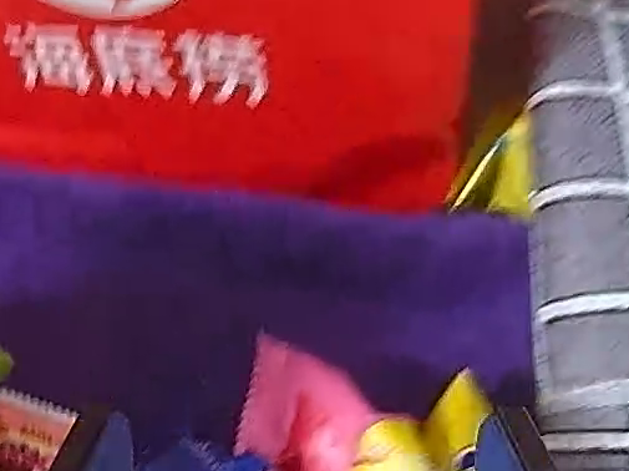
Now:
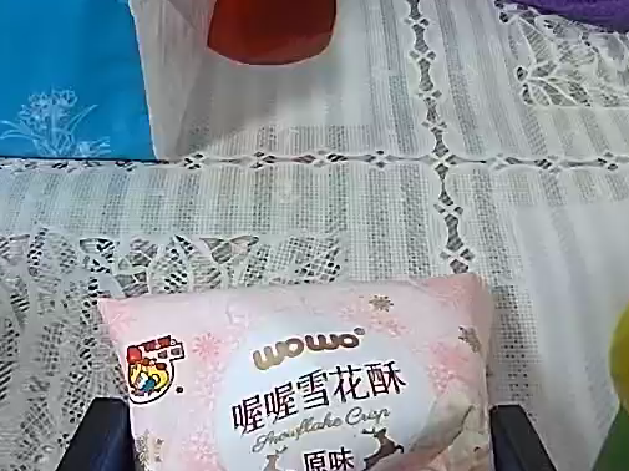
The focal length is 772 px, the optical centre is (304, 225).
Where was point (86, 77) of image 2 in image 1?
out of view
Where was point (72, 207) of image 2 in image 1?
out of view
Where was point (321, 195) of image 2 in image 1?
out of view
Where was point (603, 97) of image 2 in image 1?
out of view
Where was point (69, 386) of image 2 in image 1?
out of view
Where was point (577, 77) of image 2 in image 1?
out of view
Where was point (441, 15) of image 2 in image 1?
out of view
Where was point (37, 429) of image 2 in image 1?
out of view
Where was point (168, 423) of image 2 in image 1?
out of view
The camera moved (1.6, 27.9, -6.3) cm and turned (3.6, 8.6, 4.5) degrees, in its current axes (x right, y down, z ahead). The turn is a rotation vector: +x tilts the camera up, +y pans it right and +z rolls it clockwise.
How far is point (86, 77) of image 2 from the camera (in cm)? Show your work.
Same point in image 1: out of view, so can't triangulate
Depth by eye ≈ 15.0 cm
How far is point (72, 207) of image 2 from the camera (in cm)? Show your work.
Same point in image 1: out of view, so can't triangulate
Depth by eye ≈ 15.9 cm
